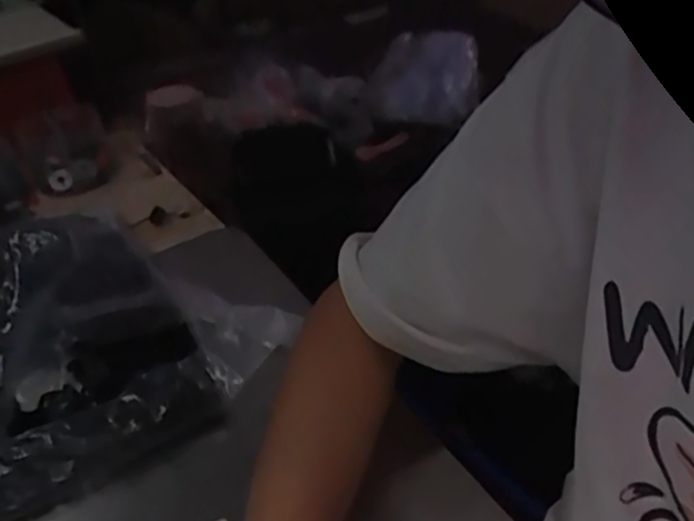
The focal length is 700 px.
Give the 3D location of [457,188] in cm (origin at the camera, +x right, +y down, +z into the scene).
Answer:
(5.4, -3.5, 34.4)

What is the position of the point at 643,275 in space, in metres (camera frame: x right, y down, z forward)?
(0.118, 0.006, 0.280)

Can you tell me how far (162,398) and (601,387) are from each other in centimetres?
25.6

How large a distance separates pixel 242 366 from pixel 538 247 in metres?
0.22

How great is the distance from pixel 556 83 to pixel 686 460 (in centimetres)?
15.7

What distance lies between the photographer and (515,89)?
31.3 cm

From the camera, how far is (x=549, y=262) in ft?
1.07

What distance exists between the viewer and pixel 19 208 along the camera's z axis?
697 millimetres

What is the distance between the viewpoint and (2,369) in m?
0.45

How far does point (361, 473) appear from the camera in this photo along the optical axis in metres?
0.38

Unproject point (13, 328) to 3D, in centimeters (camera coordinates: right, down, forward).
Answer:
(-22.8, 4.6, 48.0)

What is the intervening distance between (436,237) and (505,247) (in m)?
0.04

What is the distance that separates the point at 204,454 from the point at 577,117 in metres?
0.31

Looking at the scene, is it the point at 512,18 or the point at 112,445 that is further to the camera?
the point at 512,18

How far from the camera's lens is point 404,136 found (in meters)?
1.15

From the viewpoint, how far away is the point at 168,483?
1.459ft

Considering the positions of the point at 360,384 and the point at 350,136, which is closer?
the point at 360,384

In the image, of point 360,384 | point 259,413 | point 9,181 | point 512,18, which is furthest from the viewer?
point 512,18

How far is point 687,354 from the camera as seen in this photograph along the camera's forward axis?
0.864 ft

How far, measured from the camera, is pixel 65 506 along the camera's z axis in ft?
1.35

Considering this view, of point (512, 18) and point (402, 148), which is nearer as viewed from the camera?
point (402, 148)

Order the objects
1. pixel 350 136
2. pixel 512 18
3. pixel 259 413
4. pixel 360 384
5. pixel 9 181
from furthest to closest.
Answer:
1. pixel 512 18
2. pixel 350 136
3. pixel 9 181
4. pixel 259 413
5. pixel 360 384

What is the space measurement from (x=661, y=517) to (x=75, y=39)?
116.4 centimetres
